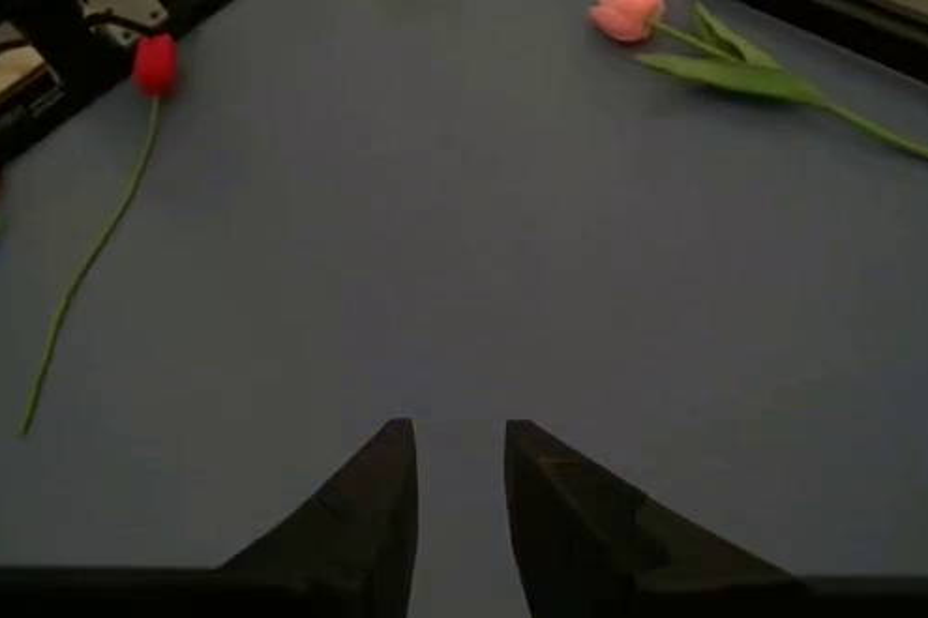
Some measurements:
need to line the fingers up with the long leaf at x=720, y=36, which way, left or right? Right.
By how much should the gripper move forward to bring its tips level with the green leaf at x=769, y=83? 27.1 centimeters.
Quick one: lateral offset from the jaws to the green leaf at x=769, y=83? 19.2 centimeters to the right.
Along the approach axis only, how far from the fingertips to the long leaf at x=720, y=36? 30.4 centimeters.
